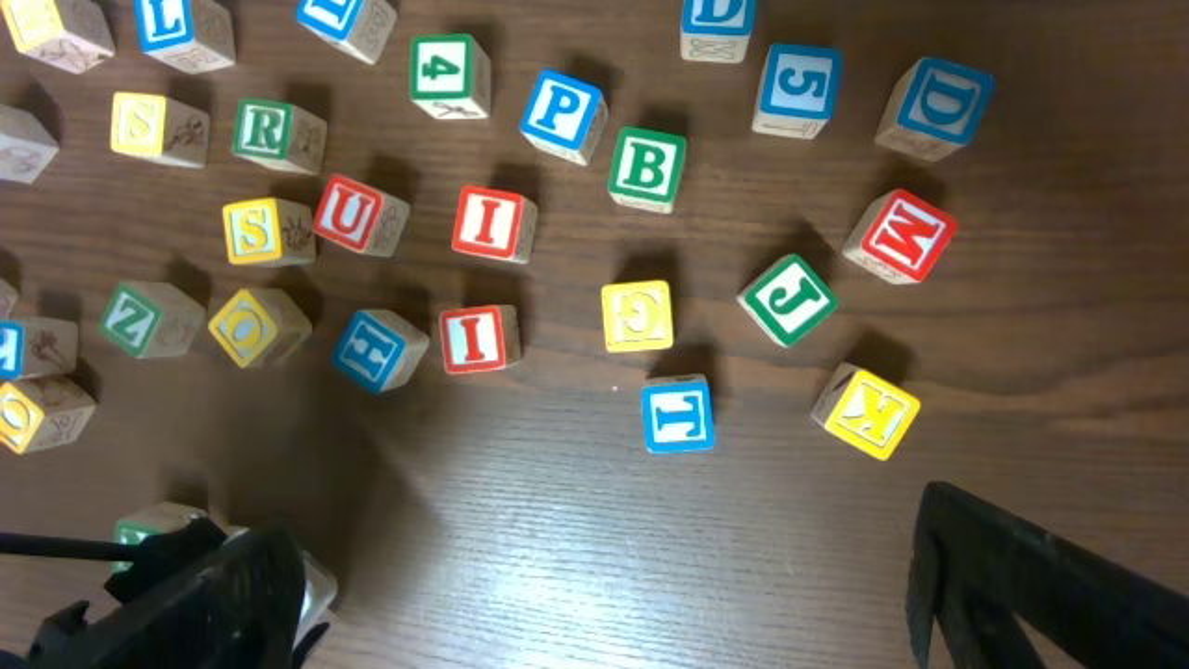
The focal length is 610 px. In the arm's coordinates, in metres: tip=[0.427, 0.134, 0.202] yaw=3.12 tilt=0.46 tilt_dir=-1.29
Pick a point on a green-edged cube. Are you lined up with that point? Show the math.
Green-edged cube: pixel (790, 300)
Spot straight below the gripper: (648, 412)
Offset right in the picture: about 0.061 m
Offset up in the picture: about 0.050 m
Picture right, in the arm's axes = (cos(yaw), sin(yaw)) = (cos(3.12), sin(3.12)) = (-1.000, 0.022)
Picture up, in the arm's axes = (-sin(yaw), cos(yaw)) = (-0.022, -1.000)
Move = offset right * picture right + offset up * picture up = 0.061 * (-1.000, 0.022) + 0.050 * (-0.022, -1.000) = (-0.062, -0.049) m
Target = tip + move = (0.427, 0.134) + (-0.062, -0.049) = (0.365, 0.085) m
Length of the move = sqrt((-0.062)^2 + (-0.049)^2) = 0.079 m
Lined up (within 0.02 m)? 0.079 >= 0.02, so no
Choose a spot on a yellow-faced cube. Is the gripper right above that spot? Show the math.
Yellow-faced cube: pixel (638, 305)
Spot straight below the gripper: (648, 412)
Offset right in the picture: about -0.005 m
Offset up in the picture: about 0.048 m
Picture right, in the arm's axes = (cos(yaw), sin(yaw)) = (cos(3.12), sin(3.12)) = (-1.000, 0.022)
Picture up, in the arm's axes = (-sin(yaw), cos(yaw)) = (-0.022, -1.000)
Move = offset right * picture right + offset up * picture up = -0.005 * (-1.000, 0.022) + 0.048 * (-0.022, -1.000) = (0.004, -0.048) m
Target = tip + move = (0.427, 0.134) + (0.004, -0.048) = (0.431, 0.086) m
Length of the move = sqrt(0.004^2 + (-0.048)^2) = 0.048 m
Lined up (within 0.02 m)? 0.048 >= 0.02, so no
